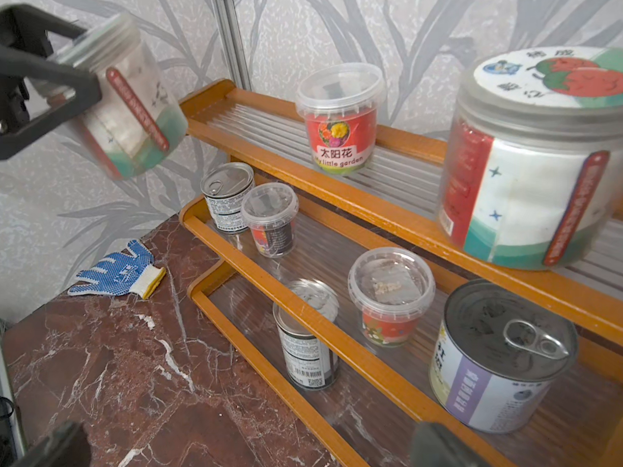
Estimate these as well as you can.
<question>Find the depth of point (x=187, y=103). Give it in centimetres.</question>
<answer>The camera is 43.2 cm from point (x=187, y=103).</answer>
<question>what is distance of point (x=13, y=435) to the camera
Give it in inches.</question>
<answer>About 17.3 in from the camera.</answer>
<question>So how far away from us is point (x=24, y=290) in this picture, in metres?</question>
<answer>Depth: 0.640 m.</answer>
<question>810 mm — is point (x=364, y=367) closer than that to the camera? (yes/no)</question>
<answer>Yes</answer>
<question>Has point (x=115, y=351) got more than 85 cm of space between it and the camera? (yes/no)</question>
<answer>No</answer>
